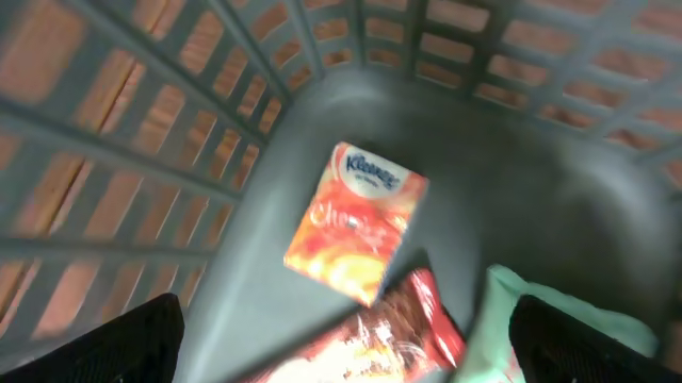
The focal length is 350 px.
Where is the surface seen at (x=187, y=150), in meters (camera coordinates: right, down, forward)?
(-0.067, -0.018, 0.148)

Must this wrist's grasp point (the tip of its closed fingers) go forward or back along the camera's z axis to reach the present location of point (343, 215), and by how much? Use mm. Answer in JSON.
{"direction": "forward", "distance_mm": 86}

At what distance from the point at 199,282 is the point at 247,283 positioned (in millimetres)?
27

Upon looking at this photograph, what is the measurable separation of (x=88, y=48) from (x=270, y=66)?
0.088 metres

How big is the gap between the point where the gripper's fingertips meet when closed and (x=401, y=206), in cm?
9.1

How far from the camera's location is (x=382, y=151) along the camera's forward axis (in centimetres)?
21.1

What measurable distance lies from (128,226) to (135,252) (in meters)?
0.015

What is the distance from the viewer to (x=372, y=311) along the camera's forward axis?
185mm

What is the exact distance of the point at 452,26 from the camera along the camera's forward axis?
0.502 feet

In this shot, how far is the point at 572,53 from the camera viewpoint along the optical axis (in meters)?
0.141

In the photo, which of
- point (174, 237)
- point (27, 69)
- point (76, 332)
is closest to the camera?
point (27, 69)

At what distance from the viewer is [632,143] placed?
0.174 metres

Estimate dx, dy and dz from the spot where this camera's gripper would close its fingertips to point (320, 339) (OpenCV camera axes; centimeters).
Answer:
(-1.2, 4.7, 9.3)

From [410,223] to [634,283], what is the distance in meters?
0.119

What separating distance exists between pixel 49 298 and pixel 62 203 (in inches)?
1.37

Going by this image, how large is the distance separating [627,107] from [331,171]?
5.57 inches

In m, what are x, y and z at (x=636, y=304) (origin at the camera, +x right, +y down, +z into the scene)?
(0.151, 0.058, 0.176)

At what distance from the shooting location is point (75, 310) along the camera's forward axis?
0.125 meters

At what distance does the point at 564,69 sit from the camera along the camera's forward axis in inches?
5.93

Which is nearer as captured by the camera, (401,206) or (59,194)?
(59,194)

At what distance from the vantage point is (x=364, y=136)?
214 millimetres

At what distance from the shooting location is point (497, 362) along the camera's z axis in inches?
6.39

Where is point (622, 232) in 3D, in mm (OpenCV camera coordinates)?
(152, 22, 186)

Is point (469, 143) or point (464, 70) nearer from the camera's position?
point (464, 70)

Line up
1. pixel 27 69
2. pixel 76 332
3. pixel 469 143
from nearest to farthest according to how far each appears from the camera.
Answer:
pixel 27 69 → pixel 76 332 → pixel 469 143

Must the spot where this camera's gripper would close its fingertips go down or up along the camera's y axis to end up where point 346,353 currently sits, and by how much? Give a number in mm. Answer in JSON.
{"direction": "down", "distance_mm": 51}
